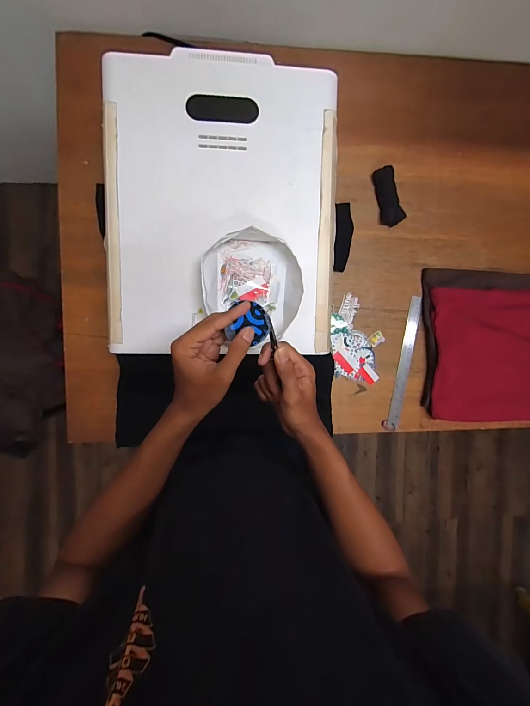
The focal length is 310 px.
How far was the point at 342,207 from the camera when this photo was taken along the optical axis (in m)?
0.736

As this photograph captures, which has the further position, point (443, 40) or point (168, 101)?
point (443, 40)

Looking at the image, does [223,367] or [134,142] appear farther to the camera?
[134,142]

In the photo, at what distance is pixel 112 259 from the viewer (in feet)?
1.776

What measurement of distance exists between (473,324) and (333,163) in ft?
1.578

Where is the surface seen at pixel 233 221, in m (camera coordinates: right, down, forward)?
(-0.056, -0.236, 0.557)

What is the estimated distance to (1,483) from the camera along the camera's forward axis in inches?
56.50

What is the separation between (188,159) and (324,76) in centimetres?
28.5

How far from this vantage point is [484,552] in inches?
66.99

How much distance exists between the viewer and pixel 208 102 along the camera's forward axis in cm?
53.6

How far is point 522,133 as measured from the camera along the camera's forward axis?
76.4cm

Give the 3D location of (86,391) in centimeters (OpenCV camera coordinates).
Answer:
(-40.9, 8.7, 71.2)

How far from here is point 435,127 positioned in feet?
2.498

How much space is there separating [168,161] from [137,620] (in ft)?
2.023

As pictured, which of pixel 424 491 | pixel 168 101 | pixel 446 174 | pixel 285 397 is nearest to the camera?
pixel 285 397

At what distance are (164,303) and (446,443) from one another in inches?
64.88

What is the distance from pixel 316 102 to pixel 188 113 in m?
0.224

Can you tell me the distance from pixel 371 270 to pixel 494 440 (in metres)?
1.448

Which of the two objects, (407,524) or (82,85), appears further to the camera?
(407,524)

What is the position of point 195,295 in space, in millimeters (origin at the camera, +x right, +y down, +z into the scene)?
(-126, -104, 567)

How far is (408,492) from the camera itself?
5.430 ft

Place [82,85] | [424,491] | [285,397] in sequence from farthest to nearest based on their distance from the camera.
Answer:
1. [424,491]
2. [82,85]
3. [285,397]

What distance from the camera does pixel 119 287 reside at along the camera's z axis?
0.548 m
